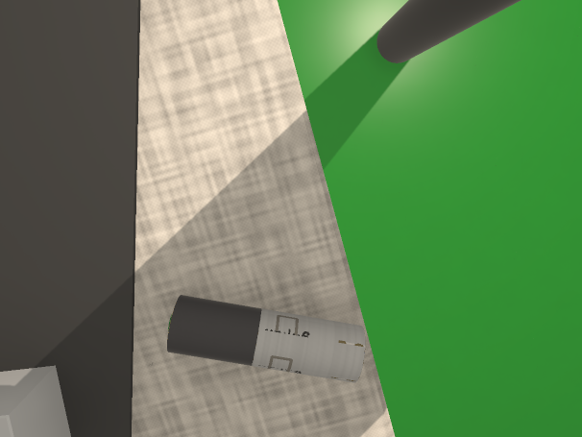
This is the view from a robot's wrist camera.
[INFO] the surface at (511,88) range from camera: 1020 millimetres
[INFO] estimated depth of the surface at (465,188): 1060 millimetres
[INFO] camera-to-battery near (266,339) distance: 166 millimetres
[INFO] the surface at (397,109) depth value: 1023 millimetres
[INFO] the surface at (509,96) vs the surface at (17,319) closest: the surface at (17,319)
[INFO] depth to the surface at (478,275): 1100 millimetres
